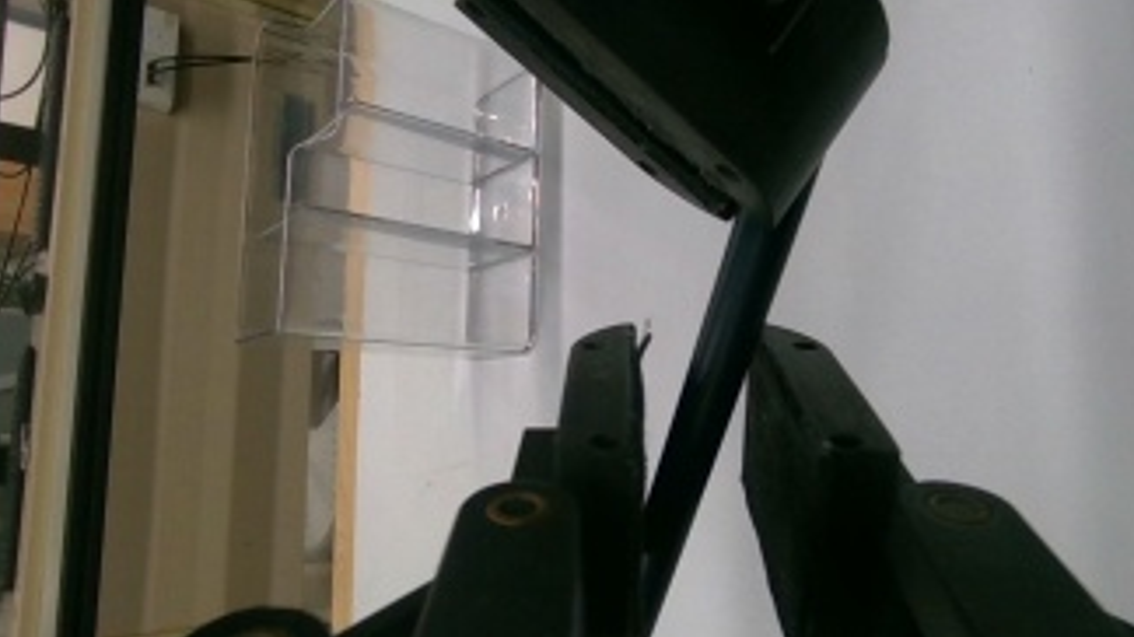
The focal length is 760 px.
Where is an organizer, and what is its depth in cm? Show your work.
Pixel: (393, 145)
Edge pixels: (386, 339), (404, 11)
Size in the image = √((404 − 386)² + (339 − 11)²) = 328 px
Actual size ≈ 12.5 cm
Distance = focal length × actual size / size in the image = 760 × 12.5 / 328 = 29.0 cm
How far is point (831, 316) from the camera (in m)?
0.20
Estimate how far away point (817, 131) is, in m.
0.08
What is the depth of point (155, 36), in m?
1.33
